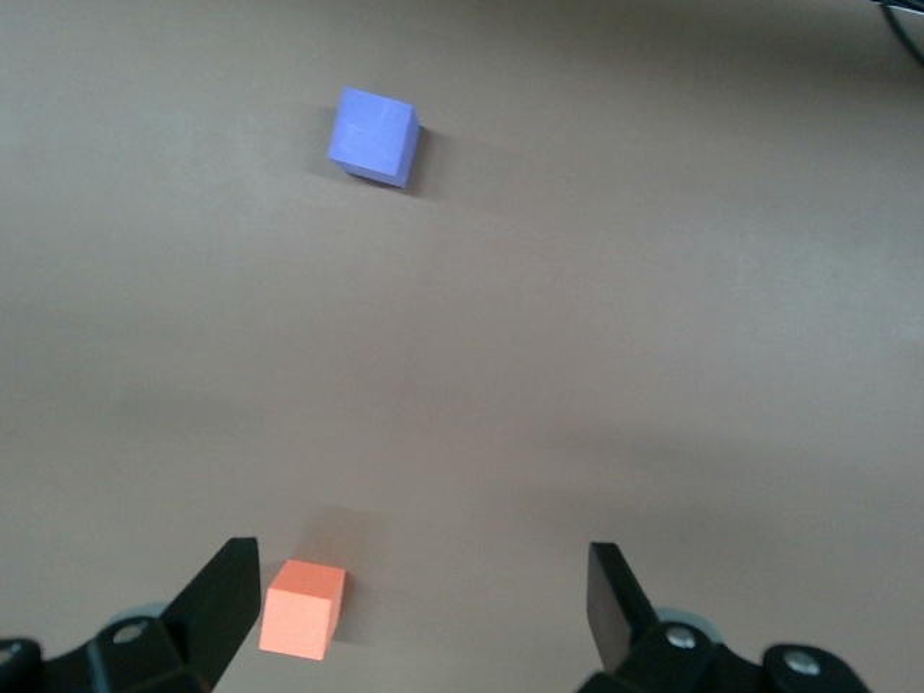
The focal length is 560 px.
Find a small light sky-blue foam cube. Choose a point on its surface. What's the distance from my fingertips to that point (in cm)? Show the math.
Where the fingertips would meet: pixel (428, 552), depth ≈ 16.4 cm
Small light sky-blue foam cube: pixel (373, 143), depth ≈ 46.6 cm
Forward = object depth - fingertip depth = 46.6 - 16.4 = 30.2 cm
Right of the fingertips ≈ -6.6 cm
Down from the fingertips ≈ -23.1 cm
Total distance = √(forward² + right² + down²) = √(30.2² + (-6.6)² + (-23.1)²) = 38.6 cm
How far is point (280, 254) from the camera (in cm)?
53.6
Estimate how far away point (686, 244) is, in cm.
53.0
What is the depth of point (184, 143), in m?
0.525
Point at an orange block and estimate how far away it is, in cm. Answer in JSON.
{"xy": [306, 591], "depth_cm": 53.1}
